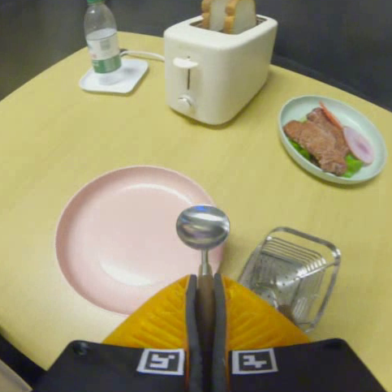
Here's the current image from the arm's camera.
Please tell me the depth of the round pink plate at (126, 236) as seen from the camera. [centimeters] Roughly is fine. 32
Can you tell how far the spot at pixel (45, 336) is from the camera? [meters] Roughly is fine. 0.25
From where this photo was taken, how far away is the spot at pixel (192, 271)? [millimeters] 296
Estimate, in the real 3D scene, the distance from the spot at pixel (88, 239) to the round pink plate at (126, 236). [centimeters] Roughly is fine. 5
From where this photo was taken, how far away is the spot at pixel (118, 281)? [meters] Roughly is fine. 0.29
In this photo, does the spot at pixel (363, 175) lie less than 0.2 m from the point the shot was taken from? no
